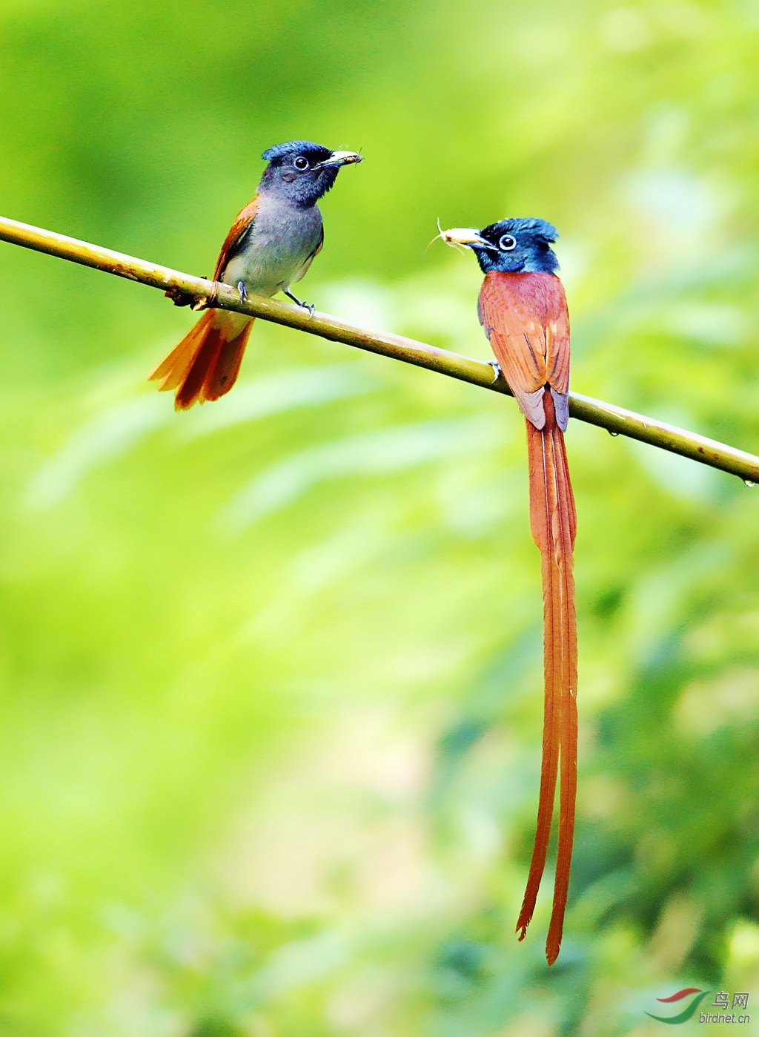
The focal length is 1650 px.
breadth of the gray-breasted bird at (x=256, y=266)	6.6 centimeters.
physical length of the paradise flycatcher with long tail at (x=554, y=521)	33.3 centimeters.
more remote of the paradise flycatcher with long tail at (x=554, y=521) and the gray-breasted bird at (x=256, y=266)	The gray-breasted bird.
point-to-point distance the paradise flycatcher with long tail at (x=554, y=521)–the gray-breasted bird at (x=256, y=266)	38.9 centimeters.
